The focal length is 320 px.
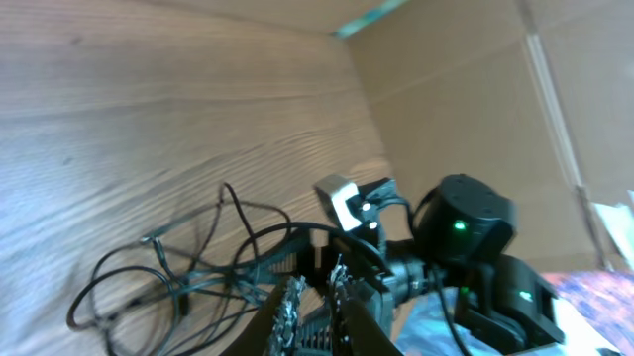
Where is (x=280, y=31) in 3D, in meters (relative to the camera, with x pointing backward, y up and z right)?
(-0.735, 0.339, -0.085)

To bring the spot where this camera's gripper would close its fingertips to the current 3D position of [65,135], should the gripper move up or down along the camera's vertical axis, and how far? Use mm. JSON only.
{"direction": "up", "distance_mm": 82}

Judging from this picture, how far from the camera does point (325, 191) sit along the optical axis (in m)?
0.27

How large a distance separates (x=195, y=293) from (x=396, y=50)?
817 millimetres

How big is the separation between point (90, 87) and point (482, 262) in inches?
18.87

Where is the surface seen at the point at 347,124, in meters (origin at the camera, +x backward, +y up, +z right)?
(-0.867, 0.147, 0.079)

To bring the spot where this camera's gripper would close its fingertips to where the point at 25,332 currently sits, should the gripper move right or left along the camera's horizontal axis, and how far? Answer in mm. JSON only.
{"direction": "left", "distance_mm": 271}

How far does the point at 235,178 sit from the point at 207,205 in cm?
7.3

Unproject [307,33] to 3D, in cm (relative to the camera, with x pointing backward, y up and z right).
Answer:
(-82.8, 37.7, -2.7)

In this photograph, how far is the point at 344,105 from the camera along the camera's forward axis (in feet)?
2.88

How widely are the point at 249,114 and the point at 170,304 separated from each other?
0.34 meters

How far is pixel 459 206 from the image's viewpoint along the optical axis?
26.9 centimetres

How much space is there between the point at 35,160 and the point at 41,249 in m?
0.09

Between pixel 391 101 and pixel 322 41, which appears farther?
pixel 391 101

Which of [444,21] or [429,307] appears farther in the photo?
[429,307]

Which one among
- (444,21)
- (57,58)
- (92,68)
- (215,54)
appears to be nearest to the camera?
(57,58)

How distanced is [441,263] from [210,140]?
1.252ft

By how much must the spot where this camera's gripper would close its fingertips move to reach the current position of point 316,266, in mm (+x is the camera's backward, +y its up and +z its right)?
(-239, -57, 0)

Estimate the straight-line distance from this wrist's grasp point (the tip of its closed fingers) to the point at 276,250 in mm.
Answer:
233

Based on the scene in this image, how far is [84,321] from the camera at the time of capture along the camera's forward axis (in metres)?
0.33

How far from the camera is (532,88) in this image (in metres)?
0.77

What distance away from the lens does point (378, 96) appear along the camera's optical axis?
38.69 inches

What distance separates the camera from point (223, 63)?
0.57 meters

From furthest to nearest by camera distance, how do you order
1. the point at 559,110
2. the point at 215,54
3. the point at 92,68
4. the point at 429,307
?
1. the point at 429,307
2. the point at 559,110
3. the point at 215,54
4. the point at 92,68

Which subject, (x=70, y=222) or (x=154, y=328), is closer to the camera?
(x=70, y=222)

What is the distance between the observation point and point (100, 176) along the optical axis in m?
0.38

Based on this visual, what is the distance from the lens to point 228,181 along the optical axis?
51.9 centimetres
